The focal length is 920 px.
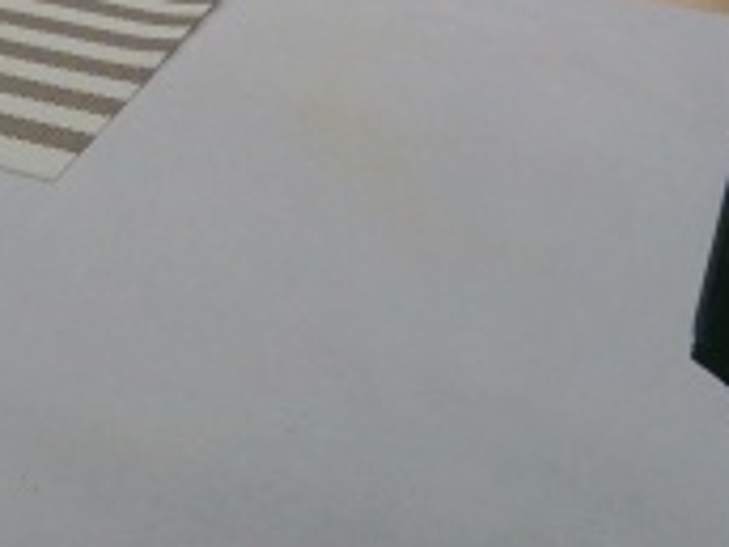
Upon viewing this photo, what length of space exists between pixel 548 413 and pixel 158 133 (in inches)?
5.20

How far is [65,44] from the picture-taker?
29.4cm

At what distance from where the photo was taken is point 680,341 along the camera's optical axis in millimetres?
221

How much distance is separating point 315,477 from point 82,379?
0.050 m

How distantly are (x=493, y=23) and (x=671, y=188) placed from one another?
0.114 m

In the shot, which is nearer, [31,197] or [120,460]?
[120,460]

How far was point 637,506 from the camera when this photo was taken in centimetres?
18.1

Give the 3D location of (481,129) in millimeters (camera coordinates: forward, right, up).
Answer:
(287, 34, 44)

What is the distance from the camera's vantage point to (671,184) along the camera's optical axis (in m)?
0.276

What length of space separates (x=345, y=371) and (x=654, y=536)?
0.063m

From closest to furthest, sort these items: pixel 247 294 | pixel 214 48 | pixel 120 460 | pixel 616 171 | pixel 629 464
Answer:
pixel 120 460, pixel 629 464, pixel 247 294, pixel 616 171, pixel 214 48

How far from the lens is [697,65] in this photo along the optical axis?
345mm

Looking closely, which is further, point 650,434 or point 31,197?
point 31,197

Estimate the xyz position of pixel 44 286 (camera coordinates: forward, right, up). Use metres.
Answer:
(0.201, -0.072, -0.003)

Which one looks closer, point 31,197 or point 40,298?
point 40,298

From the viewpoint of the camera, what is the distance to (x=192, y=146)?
0.841ft

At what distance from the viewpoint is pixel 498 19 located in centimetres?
35.8

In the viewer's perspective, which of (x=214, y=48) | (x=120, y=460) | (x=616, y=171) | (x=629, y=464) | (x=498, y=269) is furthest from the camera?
(x=214, y=48)

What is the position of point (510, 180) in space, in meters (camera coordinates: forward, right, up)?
(0.266, 0.039, 0.026)

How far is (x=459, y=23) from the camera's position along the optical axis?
0.349 m

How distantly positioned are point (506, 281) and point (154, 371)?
0.088 meters

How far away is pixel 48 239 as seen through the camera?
21.4 cm

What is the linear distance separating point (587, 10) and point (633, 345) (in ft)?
0.659
